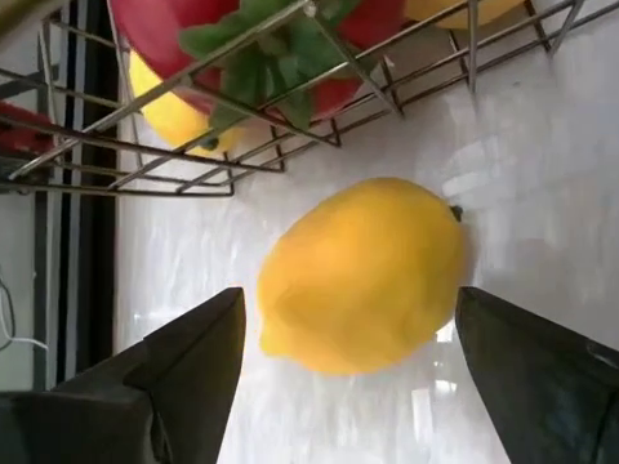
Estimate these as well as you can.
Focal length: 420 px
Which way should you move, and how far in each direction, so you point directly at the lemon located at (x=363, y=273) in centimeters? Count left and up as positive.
(-0.3, 1.0)
